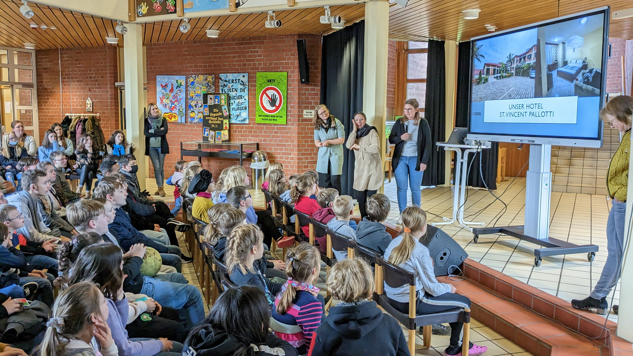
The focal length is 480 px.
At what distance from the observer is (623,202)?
2959 millimetres

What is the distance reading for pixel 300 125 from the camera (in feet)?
28.1

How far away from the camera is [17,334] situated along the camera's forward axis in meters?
2.32

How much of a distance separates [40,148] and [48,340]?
7.33m

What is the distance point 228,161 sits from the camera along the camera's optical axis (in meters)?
9.11

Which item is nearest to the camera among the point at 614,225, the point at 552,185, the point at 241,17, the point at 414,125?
the point at 614,225

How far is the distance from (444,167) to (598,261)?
493 centimetres

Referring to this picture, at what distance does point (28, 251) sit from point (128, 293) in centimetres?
130

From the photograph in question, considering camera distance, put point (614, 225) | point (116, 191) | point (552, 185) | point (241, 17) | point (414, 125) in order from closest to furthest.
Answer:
1. point (614, 225)
2. point (116, 191)
3. point (414, 125)
4. point (241, 17)
5. point (552, 185)

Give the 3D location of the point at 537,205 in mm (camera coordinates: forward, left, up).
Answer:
(4312, -1970, -244)

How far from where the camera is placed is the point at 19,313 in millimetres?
2430

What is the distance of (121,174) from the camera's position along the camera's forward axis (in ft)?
15.7

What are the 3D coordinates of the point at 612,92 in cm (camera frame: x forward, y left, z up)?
(1162, -710, 205)

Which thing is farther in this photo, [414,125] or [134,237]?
[414,125]

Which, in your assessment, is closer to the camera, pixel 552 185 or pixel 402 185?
pixel 402 185

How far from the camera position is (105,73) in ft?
35.0

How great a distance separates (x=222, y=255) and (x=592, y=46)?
3.20 m

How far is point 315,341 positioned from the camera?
1.96 metres

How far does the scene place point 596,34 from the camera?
372 centimetres

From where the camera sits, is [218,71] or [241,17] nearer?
[241,17]

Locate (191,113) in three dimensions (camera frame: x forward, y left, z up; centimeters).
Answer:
(946, 245, 125)

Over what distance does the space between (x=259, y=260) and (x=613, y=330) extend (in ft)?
6.96

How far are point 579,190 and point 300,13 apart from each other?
19.0ft
